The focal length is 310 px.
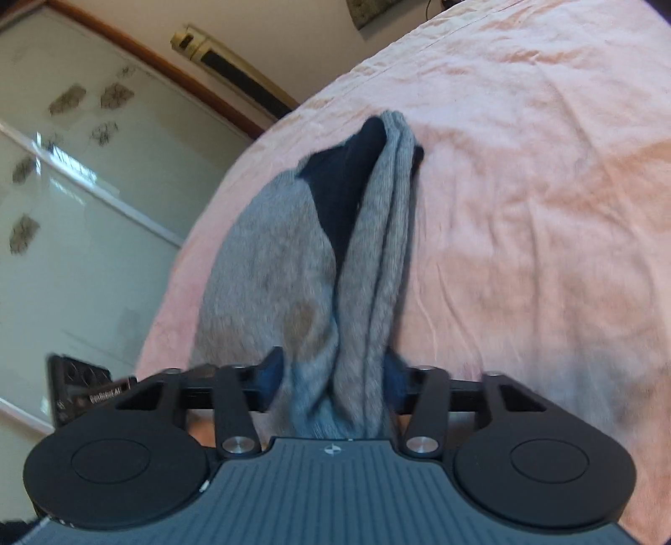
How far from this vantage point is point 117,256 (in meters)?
0.811

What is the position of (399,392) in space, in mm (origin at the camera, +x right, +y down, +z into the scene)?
(20, 34, 88)

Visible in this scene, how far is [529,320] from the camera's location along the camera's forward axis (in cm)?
10.7

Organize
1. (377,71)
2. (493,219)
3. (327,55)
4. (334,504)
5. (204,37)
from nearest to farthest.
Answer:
(334,504)
(493,219)
(377,71)
(204,37)
(327,55)

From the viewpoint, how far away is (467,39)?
0.253m

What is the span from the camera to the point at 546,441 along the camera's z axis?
0.048m

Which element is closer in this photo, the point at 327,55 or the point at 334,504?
the point at 334,504

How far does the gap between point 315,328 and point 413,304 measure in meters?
0.052

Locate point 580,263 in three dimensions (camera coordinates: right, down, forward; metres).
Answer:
(0.101, -0.006, 0.097)

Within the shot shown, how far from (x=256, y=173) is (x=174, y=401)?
21.71 inches

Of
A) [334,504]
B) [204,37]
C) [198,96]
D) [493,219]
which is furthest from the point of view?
[198,96]

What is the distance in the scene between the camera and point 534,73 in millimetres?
157

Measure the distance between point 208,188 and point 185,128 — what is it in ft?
1.075

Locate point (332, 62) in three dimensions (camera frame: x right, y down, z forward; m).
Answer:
(0.003, -0.891, 1.056)

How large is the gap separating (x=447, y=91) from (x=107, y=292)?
0.962 meters

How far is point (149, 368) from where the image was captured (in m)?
0.505

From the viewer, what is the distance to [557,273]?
0.104 metres

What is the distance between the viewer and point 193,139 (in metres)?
1.187

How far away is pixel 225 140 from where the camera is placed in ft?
4.351

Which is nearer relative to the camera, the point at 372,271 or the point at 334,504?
the point at 334,504

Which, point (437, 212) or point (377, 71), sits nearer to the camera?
point (437, 212)

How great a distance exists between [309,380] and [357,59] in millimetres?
1312

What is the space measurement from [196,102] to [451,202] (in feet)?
4.993
